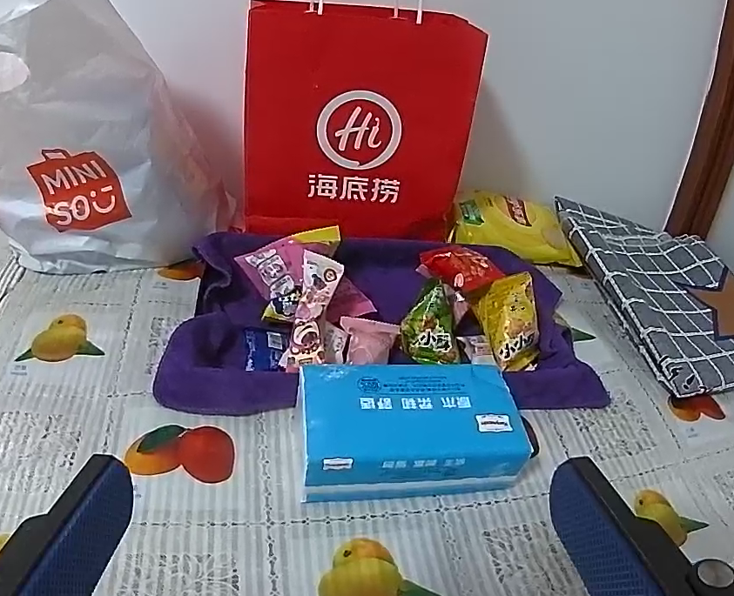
**Which of these two is further from the camera: the spot at (x=30, y=284), the blue tissue pack at pixel (x=409, y=441)?
A: the blue tissue pack at pixel (x=409, y=441)
B: the spot at (x=30, y=284)**
B

**Give me the depth of the yellow chip bag at pixel (x=514, y=224).
A: 149 millimetres
B: 639 millimetres
C: 1325 millimetres
D: 308 millimetres**
B

**Which one is deeper in the image, the red paper bag at pixel (x=364, y=119) or the white plastic bag at pixel (x=74, y=150)?
A: the white plastic bag
B: the red paper bag**
B

